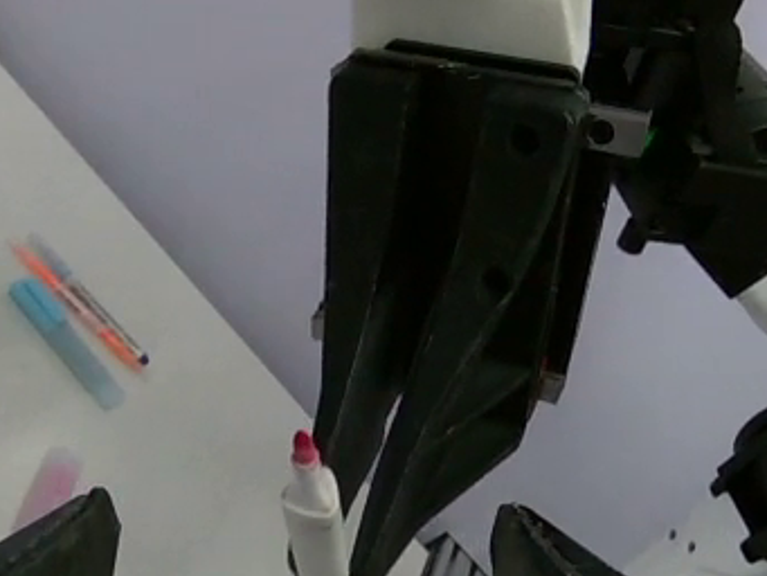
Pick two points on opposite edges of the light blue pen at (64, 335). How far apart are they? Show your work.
True size ≈ 12.1 cm
Opposite edges: (18, 279), (120, 404)
Size in pixels = sqrt((120 - 18)^2 + (404 - 279)^2) = 161 px
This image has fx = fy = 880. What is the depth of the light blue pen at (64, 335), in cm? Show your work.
Depth = focal length * true size / size in pixels = 880 * 12.1 / 161 = 66.1 cm
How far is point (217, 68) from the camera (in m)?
0.820
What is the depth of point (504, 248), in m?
0.206
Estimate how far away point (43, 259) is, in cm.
70.6
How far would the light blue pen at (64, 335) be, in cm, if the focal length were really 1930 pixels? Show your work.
Depth = focal length * true size / size in pixels = 1930 * 12.1 / 161 = 145.0 cm
